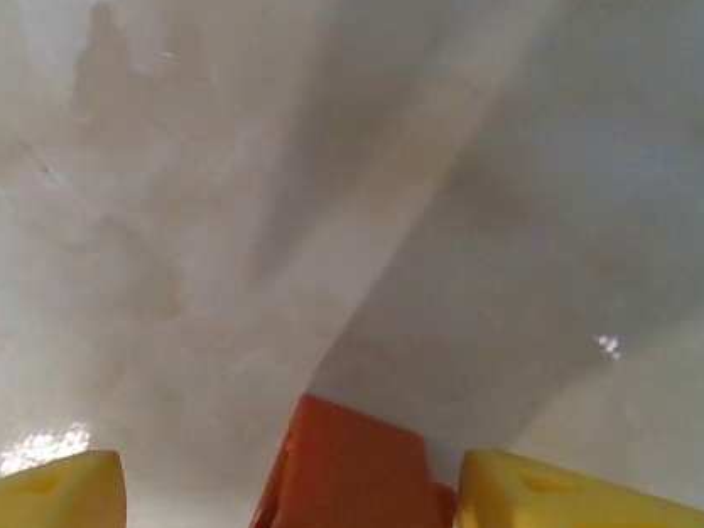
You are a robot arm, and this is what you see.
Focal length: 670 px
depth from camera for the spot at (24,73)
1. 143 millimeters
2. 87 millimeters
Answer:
2
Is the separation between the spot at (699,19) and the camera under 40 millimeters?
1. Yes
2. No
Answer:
2
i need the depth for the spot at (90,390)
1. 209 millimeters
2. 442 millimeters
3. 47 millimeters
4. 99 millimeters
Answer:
4
